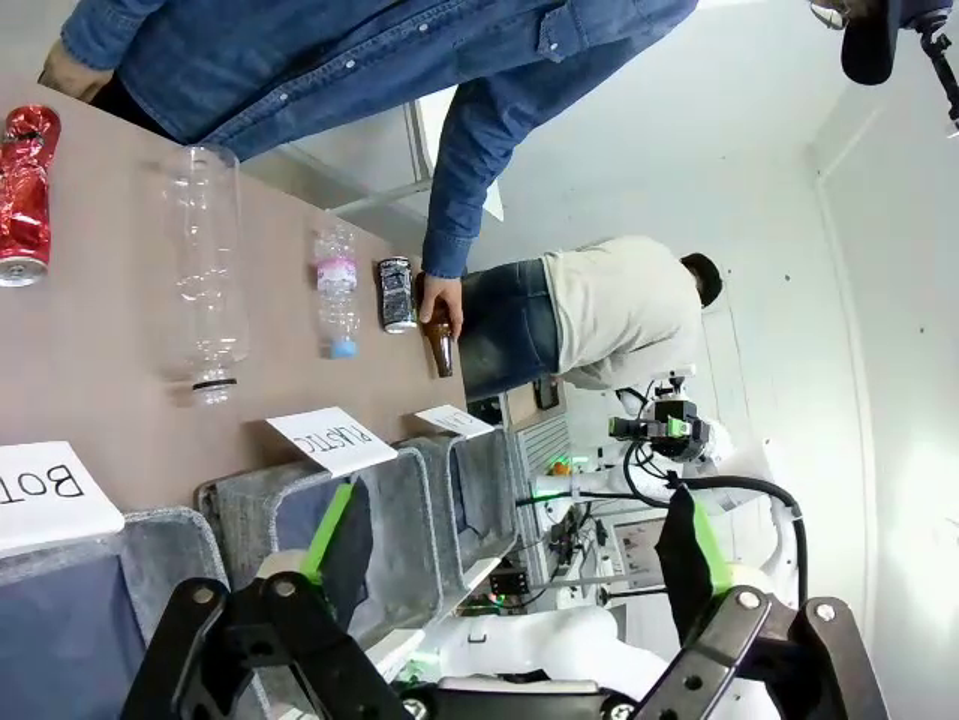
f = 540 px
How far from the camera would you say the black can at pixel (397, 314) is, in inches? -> Its depth is about 31.9 inches.
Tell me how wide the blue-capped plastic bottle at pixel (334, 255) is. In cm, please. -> 4.8 centimetres wide.
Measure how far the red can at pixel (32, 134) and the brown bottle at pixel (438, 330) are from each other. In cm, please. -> 71.9 centimetres
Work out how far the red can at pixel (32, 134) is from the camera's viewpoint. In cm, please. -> Roughly 25.7 centimetres.
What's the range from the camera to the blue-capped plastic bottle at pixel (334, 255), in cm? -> Its depth is about 66.8 centimetres.
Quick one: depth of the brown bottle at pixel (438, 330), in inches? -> Estimated at 36.5 inches.
